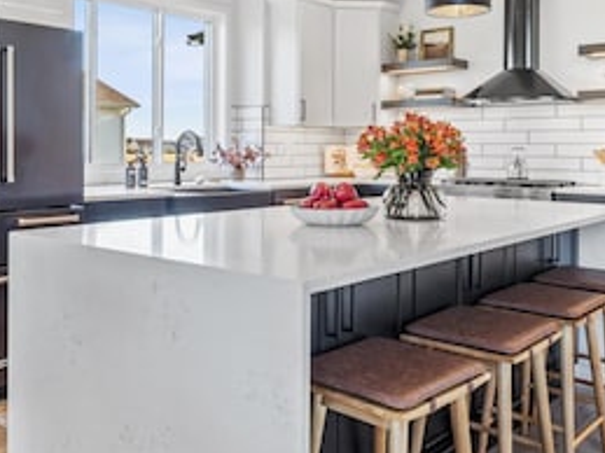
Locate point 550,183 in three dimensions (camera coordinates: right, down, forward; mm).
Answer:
(1736, -321, 5182)

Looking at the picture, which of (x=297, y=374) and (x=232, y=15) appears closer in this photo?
(x=297, y=374)

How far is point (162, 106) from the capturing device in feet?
17.2

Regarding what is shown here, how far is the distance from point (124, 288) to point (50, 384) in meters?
0.49

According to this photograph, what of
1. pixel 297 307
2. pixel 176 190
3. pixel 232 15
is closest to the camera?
pixel 297 307

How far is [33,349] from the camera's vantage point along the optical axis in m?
2.21

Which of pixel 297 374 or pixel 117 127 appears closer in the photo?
pixel 297 374

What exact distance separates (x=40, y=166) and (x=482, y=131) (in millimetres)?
3613

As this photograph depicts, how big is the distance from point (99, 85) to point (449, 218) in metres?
2.98

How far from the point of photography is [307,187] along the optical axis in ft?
17.9

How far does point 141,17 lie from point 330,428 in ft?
12.5

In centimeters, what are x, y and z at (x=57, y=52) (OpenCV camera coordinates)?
(-118, -84, 341)

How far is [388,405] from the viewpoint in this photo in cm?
167

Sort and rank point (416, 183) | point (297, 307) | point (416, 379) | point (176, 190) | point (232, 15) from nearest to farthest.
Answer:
point (297, 307) → point (416, 379) → point (416, 183) → point (176, 190) → point (232, 15)

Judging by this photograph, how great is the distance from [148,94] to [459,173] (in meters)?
2.53

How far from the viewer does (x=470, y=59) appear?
5.79 metres

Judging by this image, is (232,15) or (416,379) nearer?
(416,379)

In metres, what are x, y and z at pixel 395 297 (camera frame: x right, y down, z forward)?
(0.30, 0.22, 2.40)

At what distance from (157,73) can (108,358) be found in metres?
3.61

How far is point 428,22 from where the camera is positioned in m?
6.01

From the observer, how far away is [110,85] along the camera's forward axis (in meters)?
4.91

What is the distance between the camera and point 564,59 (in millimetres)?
5305

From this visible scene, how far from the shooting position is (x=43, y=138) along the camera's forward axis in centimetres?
340
